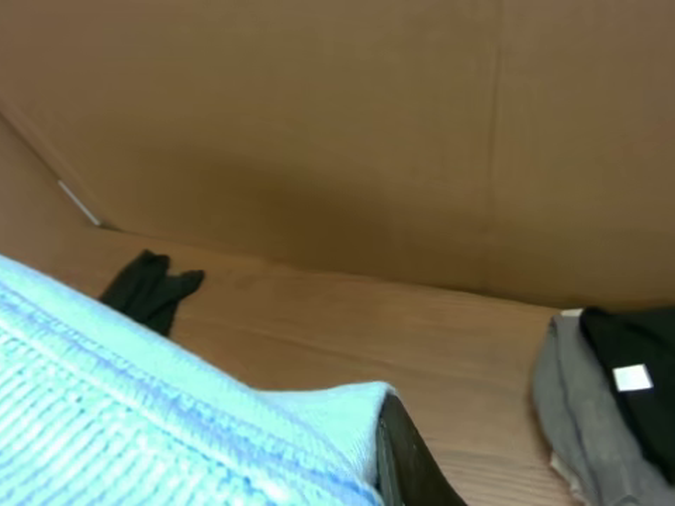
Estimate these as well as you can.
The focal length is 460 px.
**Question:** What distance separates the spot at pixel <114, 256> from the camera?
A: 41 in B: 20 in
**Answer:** A

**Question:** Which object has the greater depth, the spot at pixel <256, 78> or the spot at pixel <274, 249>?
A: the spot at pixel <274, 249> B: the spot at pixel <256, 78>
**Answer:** A

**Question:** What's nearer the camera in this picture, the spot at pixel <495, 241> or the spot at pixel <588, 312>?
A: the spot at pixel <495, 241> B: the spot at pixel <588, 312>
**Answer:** B

